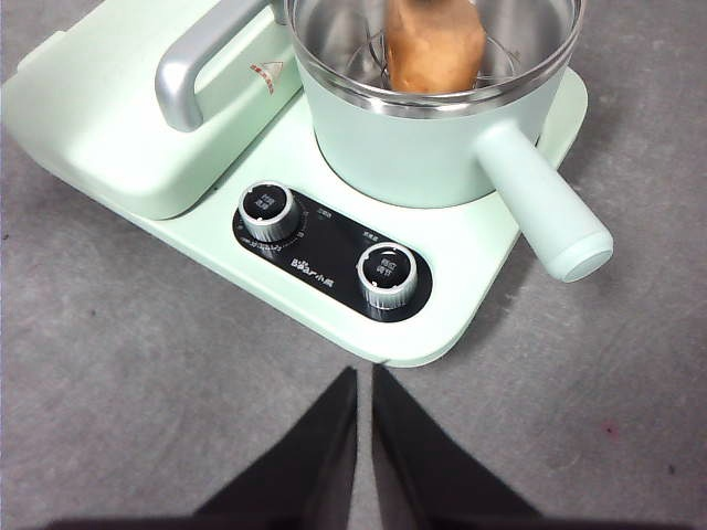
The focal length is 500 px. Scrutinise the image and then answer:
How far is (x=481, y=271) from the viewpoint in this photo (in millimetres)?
290

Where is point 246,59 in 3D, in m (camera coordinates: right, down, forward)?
(-0.076, -0.134, 0.328)

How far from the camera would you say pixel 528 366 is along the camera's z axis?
31.7 cm

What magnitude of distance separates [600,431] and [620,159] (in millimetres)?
209

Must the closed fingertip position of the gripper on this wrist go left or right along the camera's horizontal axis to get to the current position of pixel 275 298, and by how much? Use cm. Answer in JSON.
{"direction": "left", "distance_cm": 5.2}

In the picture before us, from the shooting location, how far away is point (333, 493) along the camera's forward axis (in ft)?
0.277

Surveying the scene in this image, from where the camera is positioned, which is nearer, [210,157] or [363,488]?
[363,488]

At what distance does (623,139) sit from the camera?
0.394 metres

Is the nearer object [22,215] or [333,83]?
[333,83]

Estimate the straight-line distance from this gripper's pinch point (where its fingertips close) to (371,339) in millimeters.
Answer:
152

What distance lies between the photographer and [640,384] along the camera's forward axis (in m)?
0.307

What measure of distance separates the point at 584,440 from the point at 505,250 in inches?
4.76

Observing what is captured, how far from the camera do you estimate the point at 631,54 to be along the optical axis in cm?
43.7

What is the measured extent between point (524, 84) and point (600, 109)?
0.694 feet

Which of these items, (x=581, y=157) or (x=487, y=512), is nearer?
(x=487, y=512)

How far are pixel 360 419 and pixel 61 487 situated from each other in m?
0.186

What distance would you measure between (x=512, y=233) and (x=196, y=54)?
0.699 feet

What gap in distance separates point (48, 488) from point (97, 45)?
29.7 cm

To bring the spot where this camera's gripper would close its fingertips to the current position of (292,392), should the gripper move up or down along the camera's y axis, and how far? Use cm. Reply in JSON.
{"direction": "down", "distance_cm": 5.3}

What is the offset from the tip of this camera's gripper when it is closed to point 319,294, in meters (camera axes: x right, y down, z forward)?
(-0.026, -0.012, 0.166)

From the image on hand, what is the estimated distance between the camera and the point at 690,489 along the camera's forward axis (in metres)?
0.278

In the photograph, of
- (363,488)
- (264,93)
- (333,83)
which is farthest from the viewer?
(264,93)

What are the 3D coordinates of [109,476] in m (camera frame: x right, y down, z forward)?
(-0.153, 0.130, 0.304)

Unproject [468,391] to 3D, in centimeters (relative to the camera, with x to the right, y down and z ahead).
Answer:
(6.7, 8.0, 31.2)

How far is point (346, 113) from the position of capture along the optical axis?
0.259 m

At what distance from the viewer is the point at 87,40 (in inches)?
14.14

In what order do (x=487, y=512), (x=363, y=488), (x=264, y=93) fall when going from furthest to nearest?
(x=264, y=93) → (x=363, y=488) → (x=487, y=512)
